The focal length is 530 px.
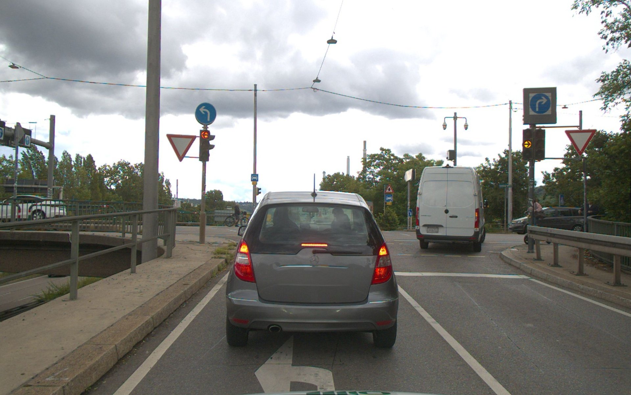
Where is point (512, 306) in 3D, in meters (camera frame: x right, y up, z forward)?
(2.83, -1.57, 7.81)

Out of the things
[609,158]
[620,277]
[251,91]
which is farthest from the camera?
[251,91]

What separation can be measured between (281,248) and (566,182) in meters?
49.6

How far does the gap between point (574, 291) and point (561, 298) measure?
73cm

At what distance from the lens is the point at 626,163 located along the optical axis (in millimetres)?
15168

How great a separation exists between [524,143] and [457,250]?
383cm

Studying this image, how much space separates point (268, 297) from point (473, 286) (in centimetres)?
559

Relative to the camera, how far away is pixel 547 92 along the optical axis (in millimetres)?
15370

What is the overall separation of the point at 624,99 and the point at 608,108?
108cm

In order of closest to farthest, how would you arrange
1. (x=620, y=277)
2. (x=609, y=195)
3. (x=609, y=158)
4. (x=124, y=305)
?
(x=124, y=305) → (x=620, y=277) → (x=609, y=195) → (x=609, y=158)

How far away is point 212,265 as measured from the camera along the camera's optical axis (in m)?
10.4

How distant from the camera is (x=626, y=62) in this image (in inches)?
767

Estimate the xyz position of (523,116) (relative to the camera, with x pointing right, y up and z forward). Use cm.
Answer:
(599, 219, 1565)

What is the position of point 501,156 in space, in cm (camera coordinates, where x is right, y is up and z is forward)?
(1746, 345, 5137)

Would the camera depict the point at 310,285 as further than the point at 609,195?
No

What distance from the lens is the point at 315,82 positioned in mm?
33090

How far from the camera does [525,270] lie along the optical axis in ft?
39.9

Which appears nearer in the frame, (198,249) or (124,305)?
(124,305)

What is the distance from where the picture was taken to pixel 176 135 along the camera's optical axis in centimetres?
1497

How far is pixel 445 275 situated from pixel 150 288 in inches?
238

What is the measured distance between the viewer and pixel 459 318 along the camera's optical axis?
685cm

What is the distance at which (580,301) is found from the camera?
835cm

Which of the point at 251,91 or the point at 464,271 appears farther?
the point at 251,91
